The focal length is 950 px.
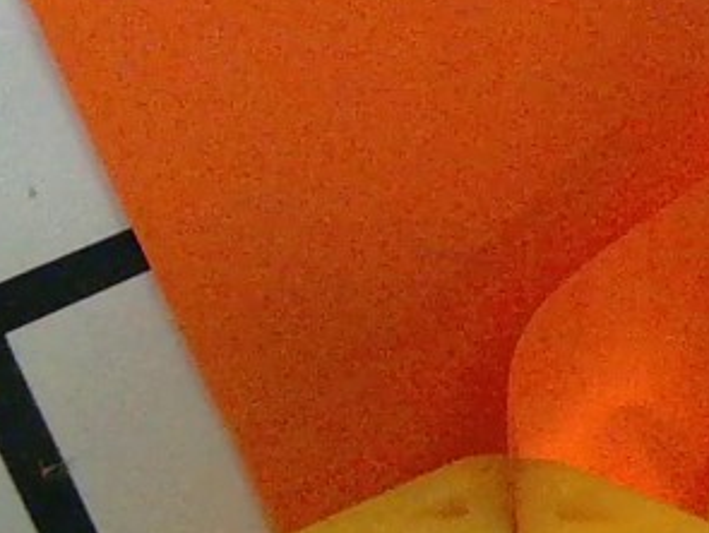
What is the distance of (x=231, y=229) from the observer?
8.8 cm

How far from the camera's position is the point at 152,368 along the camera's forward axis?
8.6cm

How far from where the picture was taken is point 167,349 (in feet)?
0.284

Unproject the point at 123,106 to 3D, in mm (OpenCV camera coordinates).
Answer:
(-20, -14, 84)

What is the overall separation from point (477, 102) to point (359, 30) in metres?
0.014

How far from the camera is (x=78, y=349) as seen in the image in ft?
0.276

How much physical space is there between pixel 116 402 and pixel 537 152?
47 mm

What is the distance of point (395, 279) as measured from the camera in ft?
0.306

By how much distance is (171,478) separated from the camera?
0.087 meters

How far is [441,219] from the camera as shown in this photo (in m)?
0.095

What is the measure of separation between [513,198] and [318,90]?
0.023m

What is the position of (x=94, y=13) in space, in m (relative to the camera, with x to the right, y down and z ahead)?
(-0.022, -0.022, 0.083)

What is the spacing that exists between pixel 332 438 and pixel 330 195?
0.074 feet

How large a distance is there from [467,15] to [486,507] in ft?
0.156

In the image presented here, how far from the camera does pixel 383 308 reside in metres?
0.093

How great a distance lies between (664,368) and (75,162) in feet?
0.203

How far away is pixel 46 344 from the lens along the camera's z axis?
8.3cm

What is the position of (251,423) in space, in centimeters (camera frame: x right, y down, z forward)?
(-0.9, 1.4, 8.9)
